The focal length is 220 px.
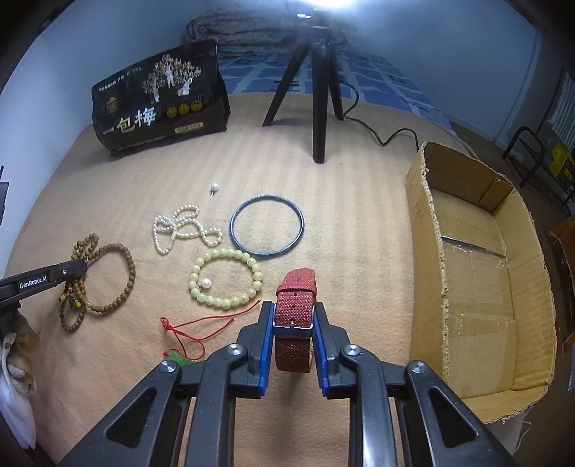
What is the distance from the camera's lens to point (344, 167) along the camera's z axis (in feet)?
0.831

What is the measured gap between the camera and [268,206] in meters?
0.218

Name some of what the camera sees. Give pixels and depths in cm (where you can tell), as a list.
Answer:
- red woven-strap watch (297, 287): 11.5 cm
- green pendant (178, 358)
- pale green bead bracelet (223, 252)
- pearl stud (214, 187): 22.8 cm
- black pouch (158, 108): 23.7 cm
- dark bangle (267, 197)

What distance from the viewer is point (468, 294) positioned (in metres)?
0.163

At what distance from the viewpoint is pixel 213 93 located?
24.0 cm

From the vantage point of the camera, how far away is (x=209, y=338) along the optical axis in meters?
0.154

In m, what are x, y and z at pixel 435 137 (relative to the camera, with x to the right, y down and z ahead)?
(0.281, -0.215, 0.316)

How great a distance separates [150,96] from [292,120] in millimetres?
234

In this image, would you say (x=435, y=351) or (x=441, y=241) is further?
(x=441, y=241)

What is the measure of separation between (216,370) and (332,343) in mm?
46

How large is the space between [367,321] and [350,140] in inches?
9.75

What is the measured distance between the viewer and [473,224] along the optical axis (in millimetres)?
202

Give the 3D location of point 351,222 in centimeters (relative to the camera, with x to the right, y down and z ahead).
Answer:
(6.0, -2.7, 21.0)

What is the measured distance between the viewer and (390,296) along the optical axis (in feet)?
0.563

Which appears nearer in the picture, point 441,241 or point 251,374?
point 251,374

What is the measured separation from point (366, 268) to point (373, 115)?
1.033 ft

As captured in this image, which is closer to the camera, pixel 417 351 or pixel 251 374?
pixel 251 374

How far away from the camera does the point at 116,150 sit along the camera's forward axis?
272 millimetres
